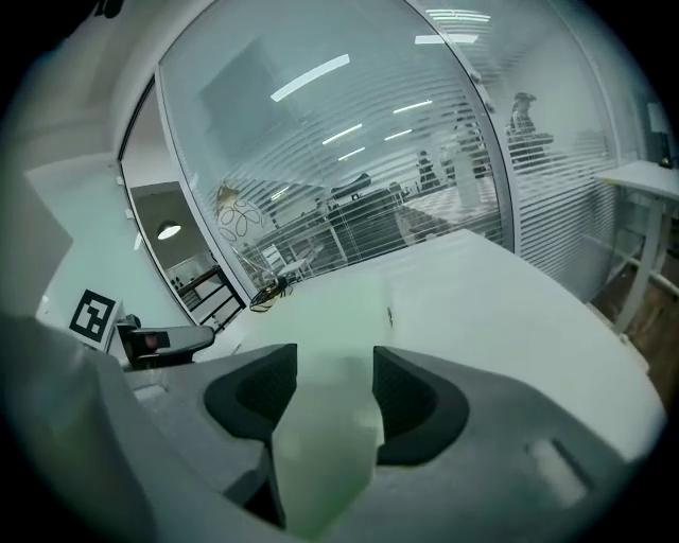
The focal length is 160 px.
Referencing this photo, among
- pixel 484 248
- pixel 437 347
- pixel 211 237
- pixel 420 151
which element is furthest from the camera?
pixel 211 237

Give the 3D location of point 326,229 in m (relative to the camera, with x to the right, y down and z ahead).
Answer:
(-0.039, -0.126, 0.488)

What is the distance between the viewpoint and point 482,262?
0.23 meters

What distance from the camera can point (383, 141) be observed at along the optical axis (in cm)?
35.0

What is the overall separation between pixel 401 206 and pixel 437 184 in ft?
0.40

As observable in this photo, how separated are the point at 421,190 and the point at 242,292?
2.542 feet

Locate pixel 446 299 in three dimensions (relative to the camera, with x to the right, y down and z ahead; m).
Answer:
(0.158, 0.044, 0.209)

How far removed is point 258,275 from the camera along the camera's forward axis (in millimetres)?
623

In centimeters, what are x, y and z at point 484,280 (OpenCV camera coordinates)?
(22.5, 1.6, 19.8)

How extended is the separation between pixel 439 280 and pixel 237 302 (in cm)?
206.0

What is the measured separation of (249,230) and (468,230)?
58.5 cm

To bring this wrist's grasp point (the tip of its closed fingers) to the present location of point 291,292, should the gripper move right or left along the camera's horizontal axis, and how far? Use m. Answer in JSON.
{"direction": "left", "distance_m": 0.143}

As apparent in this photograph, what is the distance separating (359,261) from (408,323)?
1.086ft

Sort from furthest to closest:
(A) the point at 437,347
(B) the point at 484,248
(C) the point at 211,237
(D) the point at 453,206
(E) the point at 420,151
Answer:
(C) the point at 211,237 → (D) the point at 453,206 → (E) the point at 420,151 → (B) the point at 484,248 → (A) the point at 437,347

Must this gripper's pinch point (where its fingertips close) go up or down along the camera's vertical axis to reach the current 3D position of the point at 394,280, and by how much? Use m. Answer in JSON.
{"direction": "up", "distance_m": 0.032}

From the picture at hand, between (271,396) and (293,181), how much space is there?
0.51m

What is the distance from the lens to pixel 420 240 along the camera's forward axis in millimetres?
448

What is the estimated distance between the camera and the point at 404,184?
1.282 ft

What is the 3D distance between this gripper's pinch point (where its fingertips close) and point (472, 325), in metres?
0.17

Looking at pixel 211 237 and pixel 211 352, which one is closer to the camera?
pixel 211 352

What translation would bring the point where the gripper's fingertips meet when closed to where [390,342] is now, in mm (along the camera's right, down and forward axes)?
(74, 39, 83)

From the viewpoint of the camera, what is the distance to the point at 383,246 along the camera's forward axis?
0.48 m

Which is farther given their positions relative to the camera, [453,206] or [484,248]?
[453,206]

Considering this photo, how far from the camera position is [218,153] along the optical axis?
42.2cm

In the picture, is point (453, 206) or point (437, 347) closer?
point (437, 347)

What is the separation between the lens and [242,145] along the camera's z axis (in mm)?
405

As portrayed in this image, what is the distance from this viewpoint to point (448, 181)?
1.186 feet
